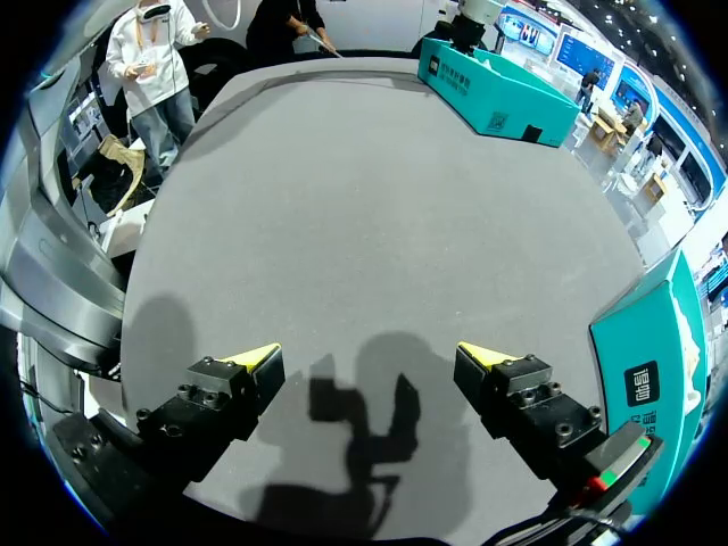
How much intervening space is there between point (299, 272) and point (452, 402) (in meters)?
0.194

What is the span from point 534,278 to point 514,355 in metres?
0.104

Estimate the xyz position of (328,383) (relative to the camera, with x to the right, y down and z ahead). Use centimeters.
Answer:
(-3.6, 10.6, 18.8)

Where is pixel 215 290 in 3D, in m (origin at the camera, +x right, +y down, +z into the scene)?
(-0.166, 0.031, 0.222)

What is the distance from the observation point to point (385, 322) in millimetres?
218

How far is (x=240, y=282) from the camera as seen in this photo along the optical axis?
228 millimetres

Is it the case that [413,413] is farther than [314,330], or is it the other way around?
[314,330]

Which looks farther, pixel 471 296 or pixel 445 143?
pixel 445 143

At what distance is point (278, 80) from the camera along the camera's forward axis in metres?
0.530

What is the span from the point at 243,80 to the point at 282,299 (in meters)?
0.813

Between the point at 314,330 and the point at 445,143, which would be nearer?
the point at 314,330

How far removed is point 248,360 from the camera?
0.283 feet

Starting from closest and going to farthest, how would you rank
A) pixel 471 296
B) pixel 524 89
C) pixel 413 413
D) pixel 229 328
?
pixel 413 413, pixel 229 328, pixel 471 296, pixel 524 89

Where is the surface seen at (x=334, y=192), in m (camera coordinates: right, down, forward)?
(-0.043, -0.087, 0.294)

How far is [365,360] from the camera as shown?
0.200 m

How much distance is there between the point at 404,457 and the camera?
0.156 m

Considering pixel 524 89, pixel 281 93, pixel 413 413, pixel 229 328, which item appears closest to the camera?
pixel 413 413

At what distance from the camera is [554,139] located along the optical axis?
41.0cm

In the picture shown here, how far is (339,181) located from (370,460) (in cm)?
31.6

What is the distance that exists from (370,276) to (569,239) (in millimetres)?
323

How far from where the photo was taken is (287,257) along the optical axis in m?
0.246

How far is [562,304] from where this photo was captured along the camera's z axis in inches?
9.10

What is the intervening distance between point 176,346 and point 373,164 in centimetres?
34.3
